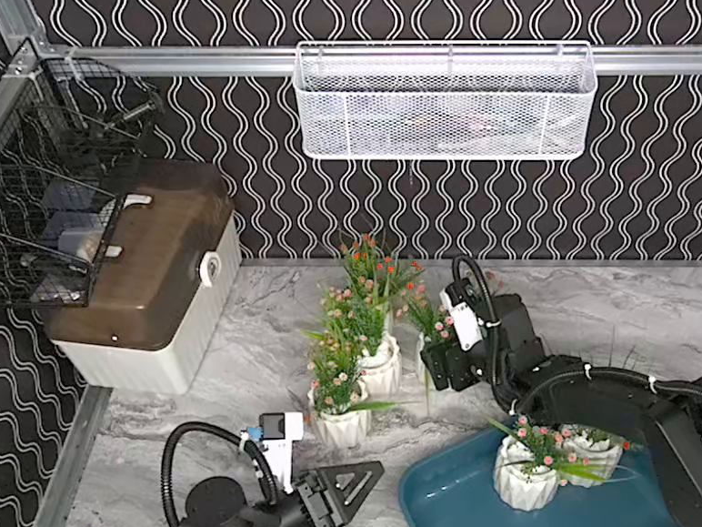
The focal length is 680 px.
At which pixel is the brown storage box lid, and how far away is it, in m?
(181, 208), 1.011 m
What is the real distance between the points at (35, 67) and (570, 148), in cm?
73.0
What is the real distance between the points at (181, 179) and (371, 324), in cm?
40.1
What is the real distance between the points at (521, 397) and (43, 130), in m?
0.799
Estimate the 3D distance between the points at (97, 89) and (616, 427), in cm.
87.7
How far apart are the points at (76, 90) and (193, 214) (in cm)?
24.1
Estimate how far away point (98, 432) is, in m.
1.017
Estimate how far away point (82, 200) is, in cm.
92.3
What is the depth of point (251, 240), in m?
1.236
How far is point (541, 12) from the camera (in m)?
0.930
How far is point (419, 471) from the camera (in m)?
0.894
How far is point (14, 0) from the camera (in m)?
0.869
